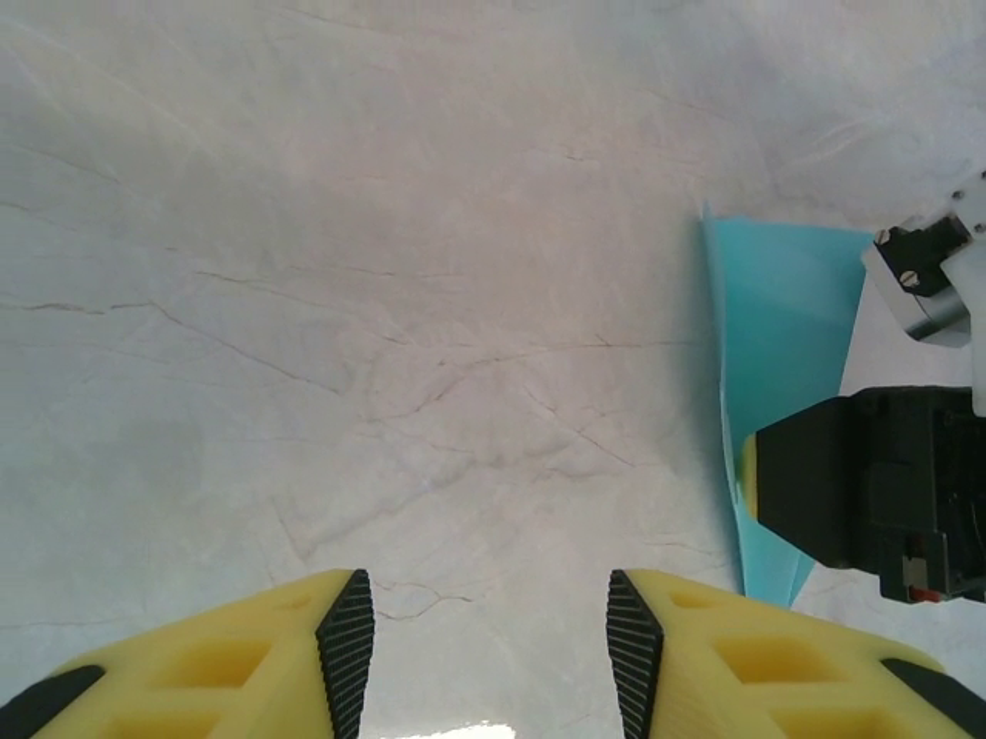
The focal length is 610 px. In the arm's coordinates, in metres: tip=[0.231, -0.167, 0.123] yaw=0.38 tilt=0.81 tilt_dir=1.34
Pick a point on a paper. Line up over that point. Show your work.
Paper: at (786, 280)
Going straight down, the gripper lands at: (307, 543)
Offset right in the picture ≈ 0.222 m
Offset up in the picture ≈ 0.114 m
Picture right, in the arm's axes = (cos(yaw), sin(yaw)) = (cos(0.38), sin(0.38)) = (0.929, 0.371)
Picture up, in the arm's axes = (-sin(yaw), cos(yaw)) = (-0.371, 0.929)
Move = offset right × picture right + offset up × picture up = 0.222 × (0.929, 0.371) + 0.114 × (-0.371, 0.929) = (0.164, 0.188) m
New position = tip + move = (0.231, -0.167) + (0.164, 0.188) = (0.395, 0.021) m
Length of the move = √(0.164² + 0.188²) = 0.249 m
Lined up to begin with (within 0.02 m)? 0.249 ≥ 0.02, so no
